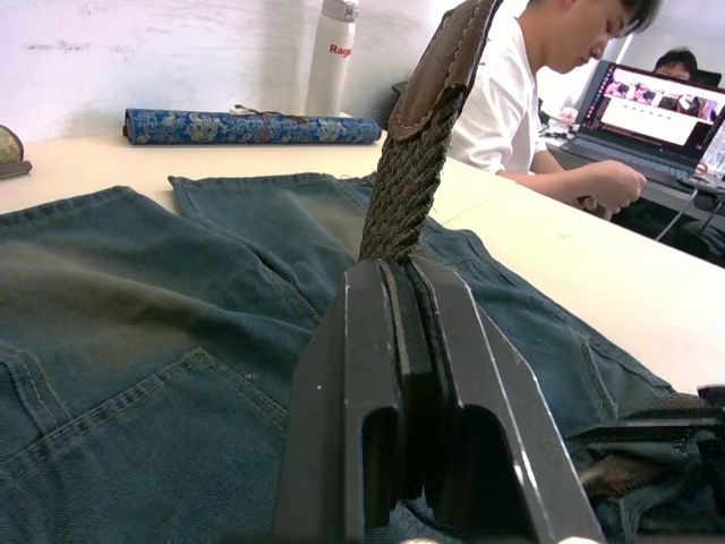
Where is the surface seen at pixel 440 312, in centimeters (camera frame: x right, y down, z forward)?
(1.1, 0.7, 6.7)

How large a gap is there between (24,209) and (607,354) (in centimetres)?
53.2

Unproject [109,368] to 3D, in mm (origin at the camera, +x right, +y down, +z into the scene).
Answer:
(-138, 54, 232)

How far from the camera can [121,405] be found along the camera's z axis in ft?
0.71

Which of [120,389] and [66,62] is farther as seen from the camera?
[66,62]

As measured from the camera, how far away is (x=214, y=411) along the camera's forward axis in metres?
0.22

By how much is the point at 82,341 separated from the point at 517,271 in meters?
0.41

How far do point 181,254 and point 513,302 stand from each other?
28.7 cm

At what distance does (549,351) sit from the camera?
354 mm

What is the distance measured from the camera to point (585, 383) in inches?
12.81

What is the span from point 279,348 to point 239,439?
0.201ft

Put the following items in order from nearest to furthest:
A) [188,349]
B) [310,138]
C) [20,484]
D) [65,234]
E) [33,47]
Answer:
[20,484] → [188,349] → [65,234] → [33,47] → [310,138]

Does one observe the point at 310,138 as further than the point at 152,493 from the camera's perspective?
Yes

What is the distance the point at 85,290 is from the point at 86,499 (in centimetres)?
14.6

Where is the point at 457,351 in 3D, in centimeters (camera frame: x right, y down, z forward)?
(1.2, 1.2, 6.2)

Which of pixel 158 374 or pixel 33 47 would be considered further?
pixel 33 47

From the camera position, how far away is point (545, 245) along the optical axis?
558 mm

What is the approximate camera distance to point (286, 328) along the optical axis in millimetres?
284

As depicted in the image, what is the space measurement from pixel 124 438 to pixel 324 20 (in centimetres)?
72.7

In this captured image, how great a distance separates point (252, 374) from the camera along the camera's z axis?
244mm

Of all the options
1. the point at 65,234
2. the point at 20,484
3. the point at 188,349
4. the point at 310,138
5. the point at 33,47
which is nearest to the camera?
the point at 20,484

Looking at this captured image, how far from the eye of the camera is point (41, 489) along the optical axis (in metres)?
0.18

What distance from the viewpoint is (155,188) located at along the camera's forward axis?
0.48 m
